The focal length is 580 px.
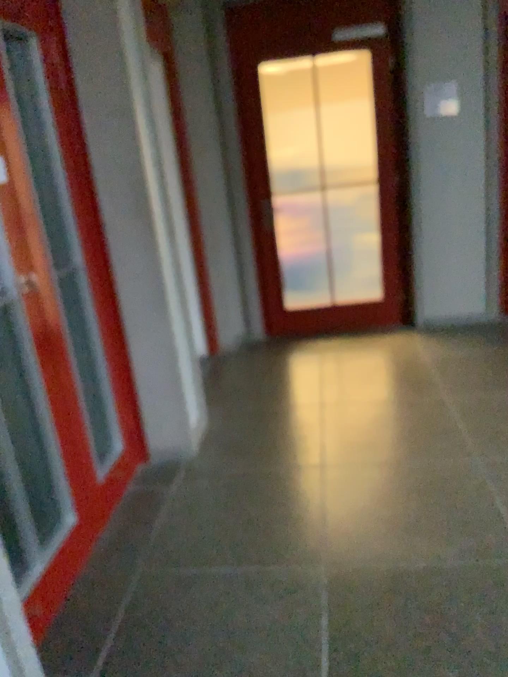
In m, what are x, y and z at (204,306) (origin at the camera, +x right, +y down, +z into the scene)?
(-0.37, -0.18, 4.31)

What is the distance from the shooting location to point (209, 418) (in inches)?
130

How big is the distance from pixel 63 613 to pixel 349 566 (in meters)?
1.00

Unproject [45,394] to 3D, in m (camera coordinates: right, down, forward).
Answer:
(-0.75, 0.23, 2.08)

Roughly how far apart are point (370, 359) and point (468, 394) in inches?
32.6

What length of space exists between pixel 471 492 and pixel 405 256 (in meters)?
2.38

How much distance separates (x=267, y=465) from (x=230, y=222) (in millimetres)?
2214

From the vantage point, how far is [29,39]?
2141 millimetres

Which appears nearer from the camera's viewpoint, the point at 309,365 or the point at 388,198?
the point at 309,365

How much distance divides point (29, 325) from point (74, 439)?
48 cm

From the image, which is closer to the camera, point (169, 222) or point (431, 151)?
point (169, 222)

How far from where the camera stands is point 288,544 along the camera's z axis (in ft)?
7.15

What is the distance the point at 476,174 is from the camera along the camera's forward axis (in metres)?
4.07

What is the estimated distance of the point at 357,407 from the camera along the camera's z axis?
3.24 m

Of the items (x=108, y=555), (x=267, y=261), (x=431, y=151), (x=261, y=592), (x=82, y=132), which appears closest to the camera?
(x=261, y=592)

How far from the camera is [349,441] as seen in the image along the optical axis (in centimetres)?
288

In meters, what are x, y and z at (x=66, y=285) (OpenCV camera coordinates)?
(-0.72, -0.18, 2.25)

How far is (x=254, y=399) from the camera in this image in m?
3.50

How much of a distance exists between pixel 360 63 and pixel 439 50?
1.73ft

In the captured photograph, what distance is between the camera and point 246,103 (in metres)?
4.14

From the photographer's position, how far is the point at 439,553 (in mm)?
2041

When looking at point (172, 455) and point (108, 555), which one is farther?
point (172, 455)

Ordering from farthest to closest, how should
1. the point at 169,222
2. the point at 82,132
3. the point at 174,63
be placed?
the point at 174,63 > the point at 169,222 > the point at 82,132
